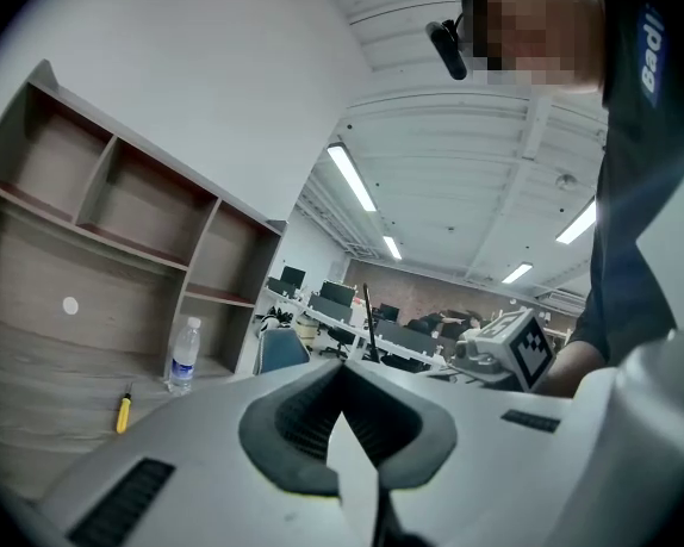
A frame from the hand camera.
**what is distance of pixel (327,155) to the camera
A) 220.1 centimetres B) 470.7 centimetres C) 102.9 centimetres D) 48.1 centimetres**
A

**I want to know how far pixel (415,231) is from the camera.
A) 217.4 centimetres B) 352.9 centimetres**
B

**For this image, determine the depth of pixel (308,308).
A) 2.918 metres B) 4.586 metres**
A

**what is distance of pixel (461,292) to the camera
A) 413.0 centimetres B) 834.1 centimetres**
A

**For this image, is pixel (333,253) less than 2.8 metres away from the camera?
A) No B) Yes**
A

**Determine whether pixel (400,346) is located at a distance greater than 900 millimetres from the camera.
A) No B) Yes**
B

